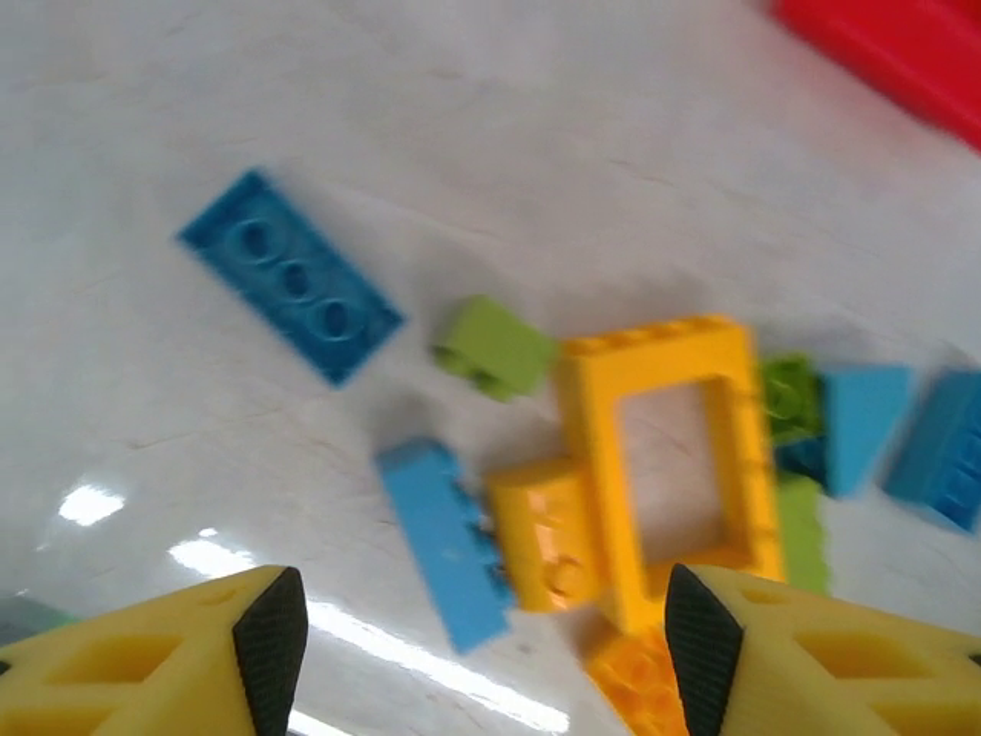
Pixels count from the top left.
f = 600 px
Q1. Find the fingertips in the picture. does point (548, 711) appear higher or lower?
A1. lower

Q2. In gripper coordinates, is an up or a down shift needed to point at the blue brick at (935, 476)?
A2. down

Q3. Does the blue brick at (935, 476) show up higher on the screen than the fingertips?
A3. yes

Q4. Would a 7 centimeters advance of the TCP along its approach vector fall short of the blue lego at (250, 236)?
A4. yes

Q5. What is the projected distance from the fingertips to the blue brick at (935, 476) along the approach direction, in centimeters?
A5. 13.4 centimeters

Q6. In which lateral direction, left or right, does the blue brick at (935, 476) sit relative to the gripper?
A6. right

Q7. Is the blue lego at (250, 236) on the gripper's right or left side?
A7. left

